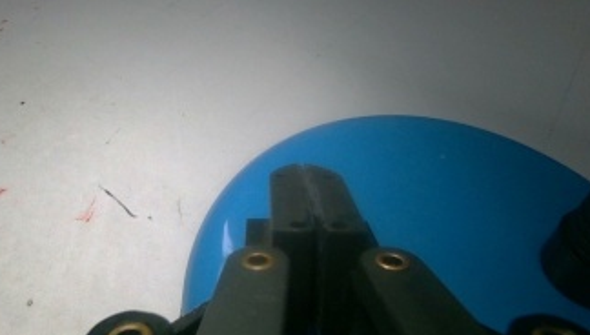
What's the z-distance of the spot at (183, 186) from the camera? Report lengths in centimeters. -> 16 centimeters
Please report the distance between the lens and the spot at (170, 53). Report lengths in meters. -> 0.23 meters
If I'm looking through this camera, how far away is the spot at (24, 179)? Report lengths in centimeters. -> 16 centimeters
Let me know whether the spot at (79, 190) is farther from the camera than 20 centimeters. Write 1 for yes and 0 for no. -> 0
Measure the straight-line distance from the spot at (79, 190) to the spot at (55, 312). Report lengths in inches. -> 2 inches
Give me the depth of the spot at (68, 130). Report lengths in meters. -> 0.19 meters
